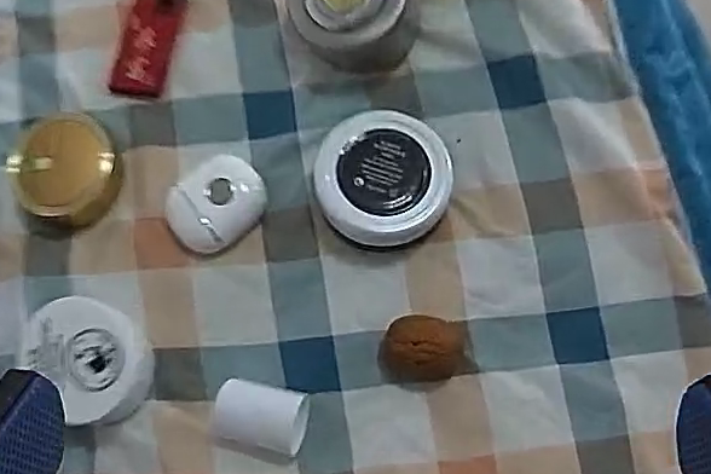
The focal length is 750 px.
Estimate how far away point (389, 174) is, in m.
0.431
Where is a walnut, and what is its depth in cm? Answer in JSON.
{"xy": [420, 345], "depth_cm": 40.5}
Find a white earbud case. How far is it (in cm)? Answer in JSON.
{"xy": [213, 201], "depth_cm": 44.1}
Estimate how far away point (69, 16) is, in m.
0.485
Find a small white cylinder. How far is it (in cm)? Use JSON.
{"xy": [260, 415], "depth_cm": 40.2}
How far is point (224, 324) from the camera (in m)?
0.422
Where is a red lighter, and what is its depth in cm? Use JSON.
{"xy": [146, 41], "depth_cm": 47.2}
